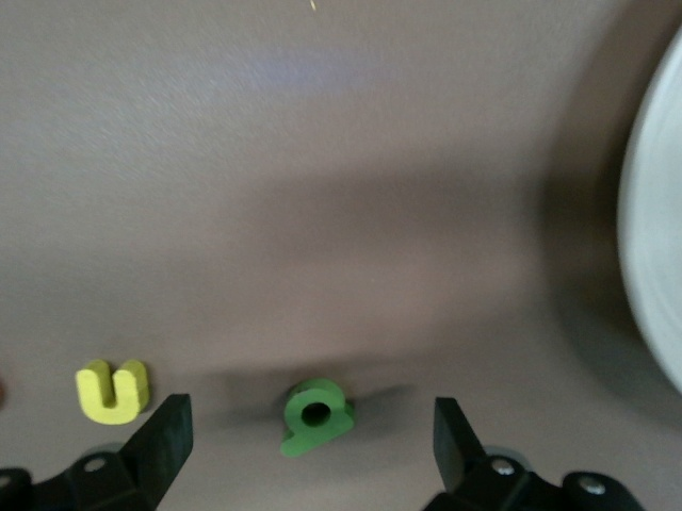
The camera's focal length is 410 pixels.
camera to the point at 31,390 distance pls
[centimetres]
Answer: approx. 16.5 cm
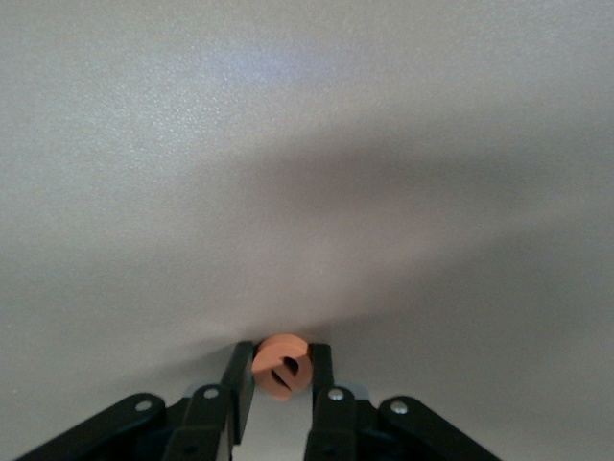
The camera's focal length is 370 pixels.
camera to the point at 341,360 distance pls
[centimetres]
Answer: approx. 15.8 cm
